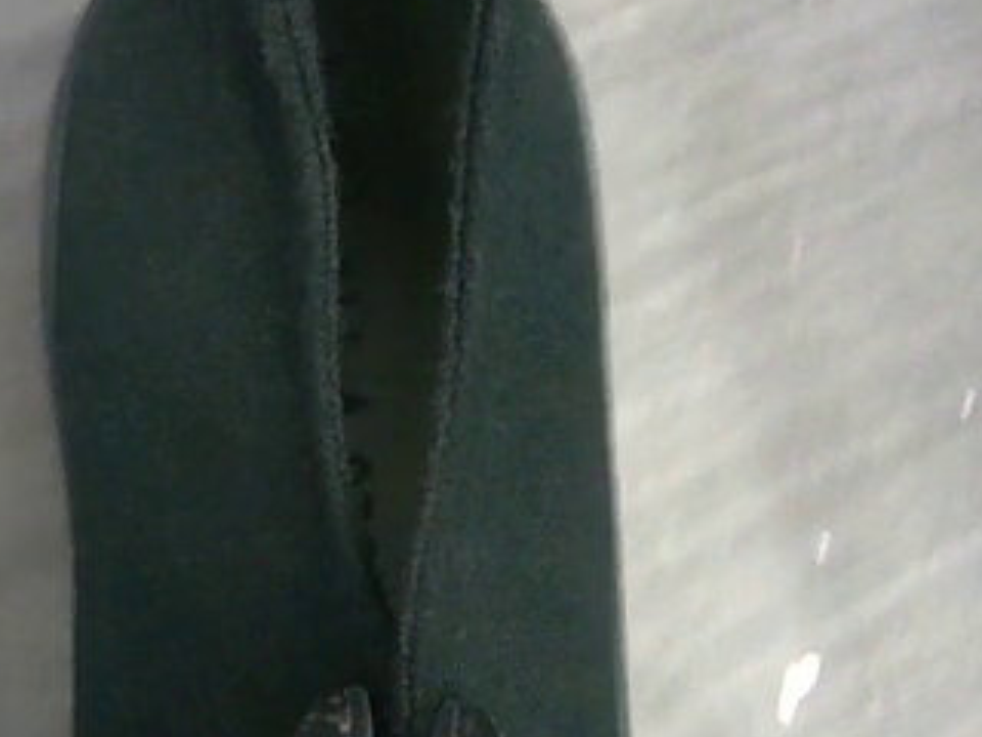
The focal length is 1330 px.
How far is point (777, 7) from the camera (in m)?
0.24
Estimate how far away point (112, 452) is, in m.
0.14
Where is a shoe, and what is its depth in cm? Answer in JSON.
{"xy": [323, 210], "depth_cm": 12.6}
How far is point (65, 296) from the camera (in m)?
0.13
